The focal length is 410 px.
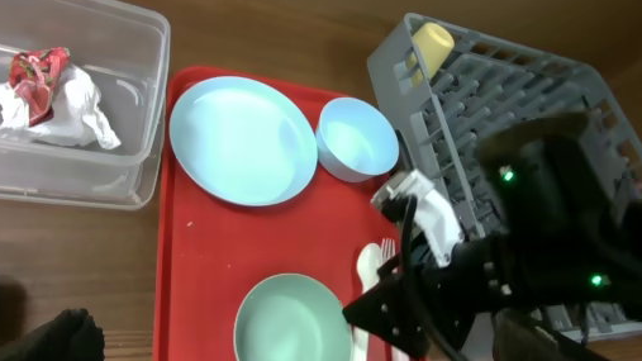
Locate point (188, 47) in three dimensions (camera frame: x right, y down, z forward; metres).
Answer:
(-0.180, -0.180, 0.546)

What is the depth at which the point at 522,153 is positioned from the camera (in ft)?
0.823

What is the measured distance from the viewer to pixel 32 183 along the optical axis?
0.379 m

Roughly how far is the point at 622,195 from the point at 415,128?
1.135 feet

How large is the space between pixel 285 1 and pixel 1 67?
0.417m

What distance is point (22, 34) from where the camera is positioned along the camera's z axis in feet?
1.371

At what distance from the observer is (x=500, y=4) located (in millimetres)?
755

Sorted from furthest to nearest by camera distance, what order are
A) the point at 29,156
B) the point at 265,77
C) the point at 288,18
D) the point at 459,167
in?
the point at 288,18, the point at 265,77, the point at 459,167, the point at 29,156

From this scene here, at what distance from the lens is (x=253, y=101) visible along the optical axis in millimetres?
537

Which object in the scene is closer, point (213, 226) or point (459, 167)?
point (213, 226)

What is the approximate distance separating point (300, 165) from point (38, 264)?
11.75 inches

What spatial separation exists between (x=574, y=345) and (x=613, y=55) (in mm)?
1089

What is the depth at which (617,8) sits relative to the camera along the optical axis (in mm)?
815

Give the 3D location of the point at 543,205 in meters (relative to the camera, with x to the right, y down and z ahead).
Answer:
(0.135, 0.015, 0.255)

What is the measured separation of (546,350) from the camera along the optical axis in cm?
7.7

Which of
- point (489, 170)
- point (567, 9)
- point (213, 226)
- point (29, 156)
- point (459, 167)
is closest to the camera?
point (489, 170)

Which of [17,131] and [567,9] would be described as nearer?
[17,131]

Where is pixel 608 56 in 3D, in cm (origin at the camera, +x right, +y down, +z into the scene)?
(63.6, -27.5, 94.0)

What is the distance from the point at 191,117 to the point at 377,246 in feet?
0.920

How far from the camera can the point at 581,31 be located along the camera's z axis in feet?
2.795

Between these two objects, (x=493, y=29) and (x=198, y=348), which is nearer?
(x=198, y=348)

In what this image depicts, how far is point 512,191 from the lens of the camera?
26.2 cm

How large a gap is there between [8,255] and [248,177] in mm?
247
